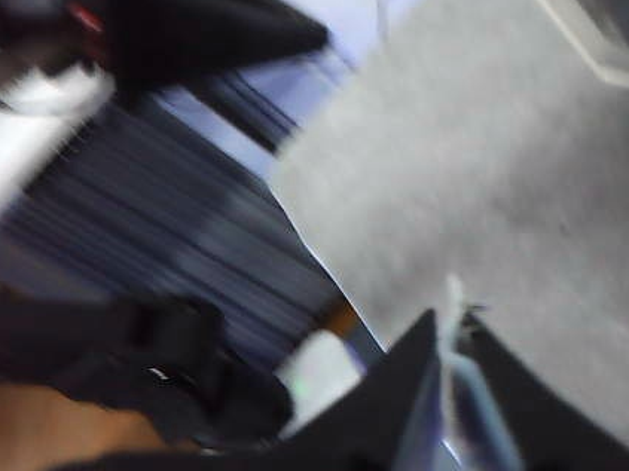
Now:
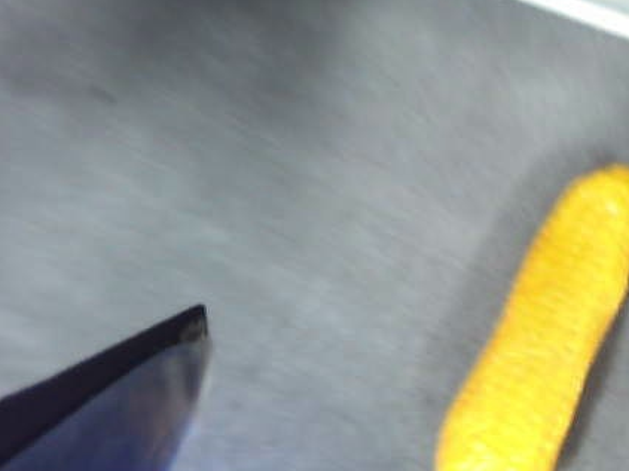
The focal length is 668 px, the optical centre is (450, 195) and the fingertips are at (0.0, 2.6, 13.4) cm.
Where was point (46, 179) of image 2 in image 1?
[519, 281]
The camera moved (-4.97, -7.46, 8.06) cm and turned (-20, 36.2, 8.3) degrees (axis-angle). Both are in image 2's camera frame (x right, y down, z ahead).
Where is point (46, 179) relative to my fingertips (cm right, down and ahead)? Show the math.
Same point in image 1: (519, 281)
Lens distortion: small
Without the rotation = (519, 281) rotated by (20, -36.2, -8.3) degrees = (48, 55)
Disparity in y = 55 - 179 = -124 px
Pixels from centre = 55 - 195 = -140 px
Depth = (focal length · move down - pixels from centre · move ahead) / disparity = (668 · (-7.46) - (-140) · 8.06) / (-124) = (-4983.28 - (-1128.4)) / (-124) = -3854.88 / (-124) = 31.1 cm
Right of the camera ≈ -18.7 cm
Down from the camera ≈ -0.8 cm
Offset = (right, down, depth) - fingertips = (-18.7, -0.8, 31.1) - (0.0, 2.6, 13.4) = (-18.7, -3.4, 17.7) cm
Would the fingertips close on that exact spot? no
